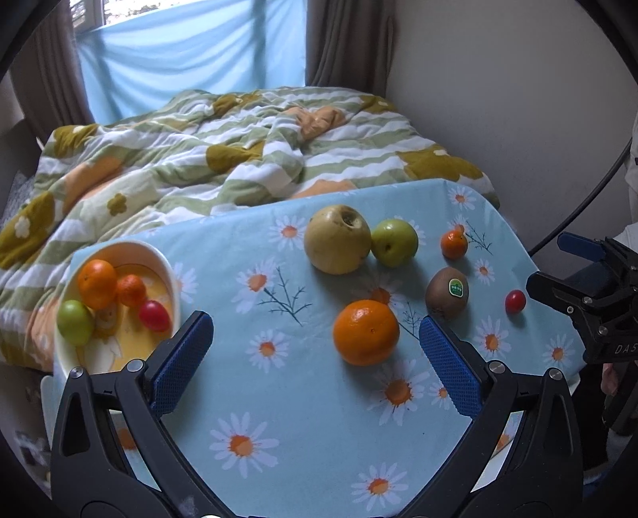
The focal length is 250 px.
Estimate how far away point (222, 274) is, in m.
0.26
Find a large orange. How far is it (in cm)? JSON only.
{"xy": [366, 328], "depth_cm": 18.4}
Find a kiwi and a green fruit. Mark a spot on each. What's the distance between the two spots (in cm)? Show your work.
Kiwi: at (448, 290), depth ≈ 22.1 cm
Green fruit: at (395, 240), depth ≈ 24.3 cm
Gap in the image plane ≈ 7.4 cm
Depth gap = 24.3 − 22.1 = 2.2 cm
Total distance = √(gap in the image plane² + depth gap²) = √(7.4² + 2.2²) = 7.7 cm
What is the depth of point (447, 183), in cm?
38.3
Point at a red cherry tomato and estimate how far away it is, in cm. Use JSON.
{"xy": [154, 315], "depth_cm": 18.9}
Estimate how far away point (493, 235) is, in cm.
31.2
